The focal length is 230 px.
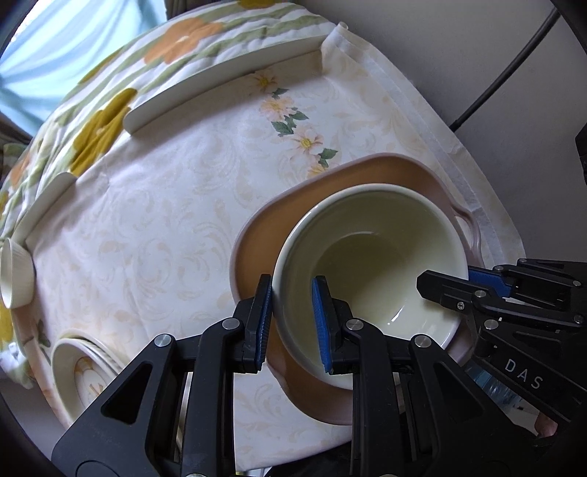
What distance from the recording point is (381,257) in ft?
0.431

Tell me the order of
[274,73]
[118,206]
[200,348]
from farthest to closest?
[274,73]
[118,206]
[200,348]

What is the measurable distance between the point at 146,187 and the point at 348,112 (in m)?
0.219

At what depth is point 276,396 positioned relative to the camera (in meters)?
0.145

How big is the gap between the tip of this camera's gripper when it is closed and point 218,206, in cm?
10.0

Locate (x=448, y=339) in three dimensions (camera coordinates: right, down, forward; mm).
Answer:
(84, 61, 90)

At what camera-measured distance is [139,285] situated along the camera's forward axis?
0.557 feet

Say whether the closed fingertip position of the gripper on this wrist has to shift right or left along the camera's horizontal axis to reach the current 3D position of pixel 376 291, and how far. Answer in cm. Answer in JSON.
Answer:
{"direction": "right", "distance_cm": 5.2}

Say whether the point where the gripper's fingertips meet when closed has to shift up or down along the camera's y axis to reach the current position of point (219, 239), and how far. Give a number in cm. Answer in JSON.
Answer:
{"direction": "up", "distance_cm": 2.4}

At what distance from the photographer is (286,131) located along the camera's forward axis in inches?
7.98

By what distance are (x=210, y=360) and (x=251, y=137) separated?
0.193 m

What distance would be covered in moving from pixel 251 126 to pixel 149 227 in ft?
0.457

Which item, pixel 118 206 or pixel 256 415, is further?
pixel 118 206

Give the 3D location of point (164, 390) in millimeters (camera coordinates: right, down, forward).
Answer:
(-38, 48, 45)

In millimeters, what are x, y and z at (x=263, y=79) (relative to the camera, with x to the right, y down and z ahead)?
(-35, -167, 216)

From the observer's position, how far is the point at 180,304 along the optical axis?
166 millimetres

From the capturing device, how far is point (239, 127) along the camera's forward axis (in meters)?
0.206

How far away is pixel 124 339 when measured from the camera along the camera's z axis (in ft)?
0.506

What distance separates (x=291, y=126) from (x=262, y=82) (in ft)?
0.241

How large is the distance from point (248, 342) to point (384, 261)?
3.77 inches

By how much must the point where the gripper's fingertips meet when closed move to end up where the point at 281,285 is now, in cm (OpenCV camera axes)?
(-0.6, -0.8, -2.9)

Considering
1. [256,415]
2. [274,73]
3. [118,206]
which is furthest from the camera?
[274,73]

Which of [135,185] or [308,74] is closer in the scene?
[135,185]

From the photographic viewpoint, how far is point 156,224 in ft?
0.601

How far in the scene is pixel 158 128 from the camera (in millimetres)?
205

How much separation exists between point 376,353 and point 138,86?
0.776 meters
